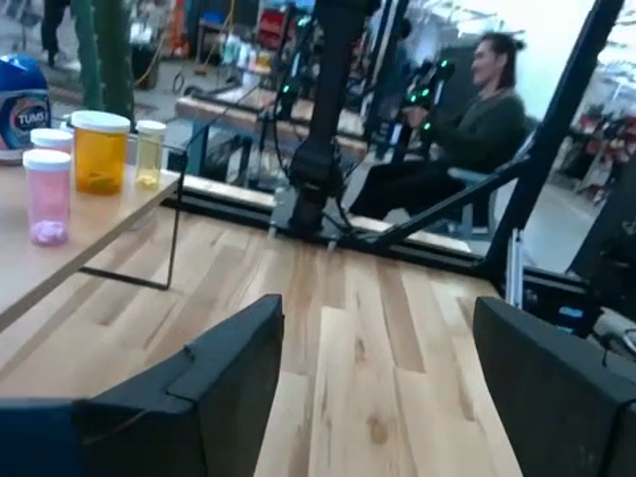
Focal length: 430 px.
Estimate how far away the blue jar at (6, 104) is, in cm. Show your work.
True size ≈ 7.9 cm
Opposite edges: (4, 56), (8, 150)
Apparent size = √((8 − 4)² + (150 − 56)²) = 94 px
Depth = focal length × true size / apparent size = 430 × 7.9 / 94 = 36.1 cm
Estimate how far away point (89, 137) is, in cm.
35.8
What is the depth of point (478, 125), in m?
2.06
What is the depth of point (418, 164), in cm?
222.9
